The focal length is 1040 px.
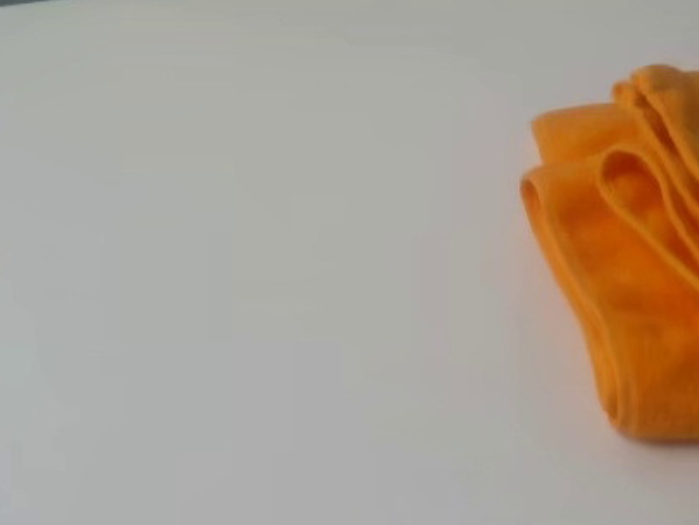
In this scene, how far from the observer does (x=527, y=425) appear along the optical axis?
0.452 m

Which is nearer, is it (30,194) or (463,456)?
(463,456)

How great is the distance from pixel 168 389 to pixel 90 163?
6.31 inches

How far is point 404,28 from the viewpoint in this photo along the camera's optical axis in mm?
634

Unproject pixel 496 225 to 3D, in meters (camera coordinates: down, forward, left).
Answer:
(-0.019, 0.529, -0.074)

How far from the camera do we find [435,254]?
1.701 ft

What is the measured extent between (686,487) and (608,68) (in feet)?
0.868

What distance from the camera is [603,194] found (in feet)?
1.502

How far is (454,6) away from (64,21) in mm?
239

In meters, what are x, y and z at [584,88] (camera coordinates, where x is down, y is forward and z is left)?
(-0.096, 0.590, -0.130)

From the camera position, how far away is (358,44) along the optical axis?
62.8cm

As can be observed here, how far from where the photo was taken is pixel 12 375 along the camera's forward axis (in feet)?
1.588

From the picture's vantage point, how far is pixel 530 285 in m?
0.502

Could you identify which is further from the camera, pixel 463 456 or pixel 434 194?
pixel 434 194

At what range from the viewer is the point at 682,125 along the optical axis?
455 millimetres

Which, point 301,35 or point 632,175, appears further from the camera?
point 301,35

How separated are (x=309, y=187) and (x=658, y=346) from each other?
206 millimetres

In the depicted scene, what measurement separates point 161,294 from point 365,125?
6.02 inches

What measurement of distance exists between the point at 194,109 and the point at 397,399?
22.7 cm

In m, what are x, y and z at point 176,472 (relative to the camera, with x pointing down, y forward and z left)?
(0.090, 0.446, 0.074)

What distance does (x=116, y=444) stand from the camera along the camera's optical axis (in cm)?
45.7
